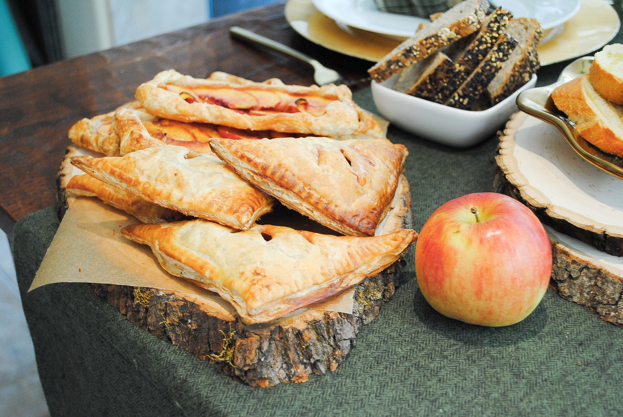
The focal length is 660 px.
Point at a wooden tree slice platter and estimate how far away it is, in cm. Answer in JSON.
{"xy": [258, 341], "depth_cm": 37.8}
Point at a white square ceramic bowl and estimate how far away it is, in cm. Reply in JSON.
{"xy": [443, 115], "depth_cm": 53.9}
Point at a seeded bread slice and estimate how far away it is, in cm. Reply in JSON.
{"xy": [463, 61], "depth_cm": 53.4}
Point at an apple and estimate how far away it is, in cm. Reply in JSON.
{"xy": [484, 260], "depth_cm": 38.4}
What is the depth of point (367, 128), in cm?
50.4
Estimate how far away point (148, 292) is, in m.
0.402
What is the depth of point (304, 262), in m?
0.385
